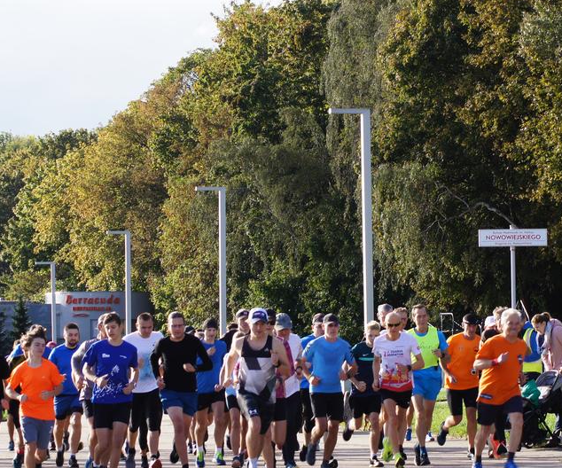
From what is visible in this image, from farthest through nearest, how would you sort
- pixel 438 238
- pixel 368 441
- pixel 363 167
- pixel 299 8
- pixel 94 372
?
pixel 299 8 → pixel 438 238 → pixel 363 167 → pixel 368 441 → pixel 94 372

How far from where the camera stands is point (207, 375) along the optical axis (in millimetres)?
19131

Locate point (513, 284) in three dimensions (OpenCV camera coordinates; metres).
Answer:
(4.12, 0.89, 26.88)

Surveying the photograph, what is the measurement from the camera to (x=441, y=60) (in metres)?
45.3

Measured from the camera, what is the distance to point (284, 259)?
59.5 m

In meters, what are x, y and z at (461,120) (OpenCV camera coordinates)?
(5.27, -3.33, 44.46)

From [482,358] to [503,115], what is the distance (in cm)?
2708

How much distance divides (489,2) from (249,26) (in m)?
26.1

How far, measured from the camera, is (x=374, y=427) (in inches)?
703

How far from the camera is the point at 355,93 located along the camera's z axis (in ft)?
164

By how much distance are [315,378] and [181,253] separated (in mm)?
54239

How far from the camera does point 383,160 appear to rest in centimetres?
4800

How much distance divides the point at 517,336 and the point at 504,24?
84.8 ft

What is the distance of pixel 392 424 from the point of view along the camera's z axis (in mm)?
17304

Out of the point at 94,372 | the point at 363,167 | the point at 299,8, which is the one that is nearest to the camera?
the point at 94,372

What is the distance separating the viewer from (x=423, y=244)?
46.4m

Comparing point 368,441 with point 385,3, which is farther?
point 385,3

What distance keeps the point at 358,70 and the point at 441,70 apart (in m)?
5.04

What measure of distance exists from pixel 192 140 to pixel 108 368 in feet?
191

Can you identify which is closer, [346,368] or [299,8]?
[346,368]

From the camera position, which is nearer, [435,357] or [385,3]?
[435,357]

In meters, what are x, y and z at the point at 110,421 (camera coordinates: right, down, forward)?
(-1.75, 1.93, 15.65)

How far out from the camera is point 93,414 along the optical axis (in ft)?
51.5
